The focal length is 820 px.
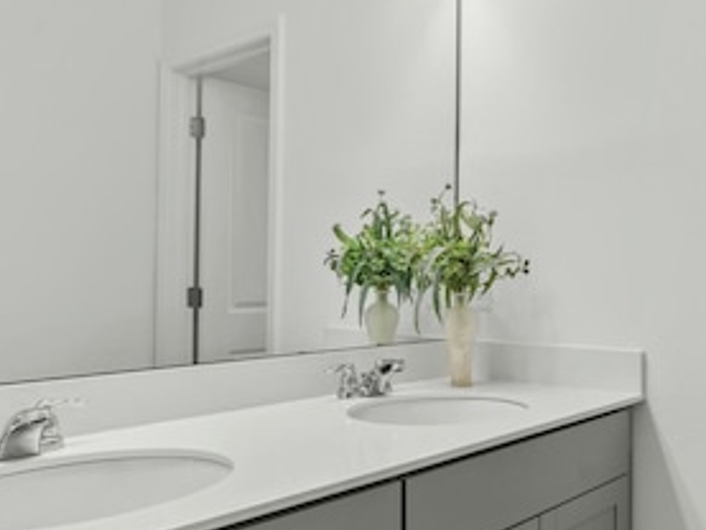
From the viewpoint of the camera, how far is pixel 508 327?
82.2 inches

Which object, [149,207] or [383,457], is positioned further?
[149,207]

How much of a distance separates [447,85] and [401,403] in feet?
2.90

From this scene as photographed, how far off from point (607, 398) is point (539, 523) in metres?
0.37

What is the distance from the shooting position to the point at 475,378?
2.13 m

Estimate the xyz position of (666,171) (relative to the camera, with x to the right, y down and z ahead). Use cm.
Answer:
(71, -21, 177)

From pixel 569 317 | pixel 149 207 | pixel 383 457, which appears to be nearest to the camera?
pixel 383 457

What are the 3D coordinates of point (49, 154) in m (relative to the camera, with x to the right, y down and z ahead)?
(-0.51, -0.19, 1.49)

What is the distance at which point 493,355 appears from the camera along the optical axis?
2.11 metres

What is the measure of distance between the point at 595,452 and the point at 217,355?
31.8 inches

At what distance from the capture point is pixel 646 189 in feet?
5.93

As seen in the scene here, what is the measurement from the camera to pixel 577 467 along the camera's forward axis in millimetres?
1631

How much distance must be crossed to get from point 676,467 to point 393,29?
128 cm

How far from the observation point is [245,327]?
5.81 ft

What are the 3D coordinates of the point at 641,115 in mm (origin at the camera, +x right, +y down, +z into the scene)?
(662, -342, 1816)

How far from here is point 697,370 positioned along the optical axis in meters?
1.72

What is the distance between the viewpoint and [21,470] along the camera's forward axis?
50.3 inches

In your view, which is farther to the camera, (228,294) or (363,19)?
(363,19)

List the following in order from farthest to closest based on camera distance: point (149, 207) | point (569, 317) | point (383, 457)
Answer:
point (569, 317) → point (149, 207) → point (383, 457)

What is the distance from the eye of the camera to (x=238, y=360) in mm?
1747

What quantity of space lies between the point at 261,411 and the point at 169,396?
0.63 ft

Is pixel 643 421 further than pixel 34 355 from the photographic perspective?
Yes

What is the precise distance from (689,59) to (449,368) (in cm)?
93
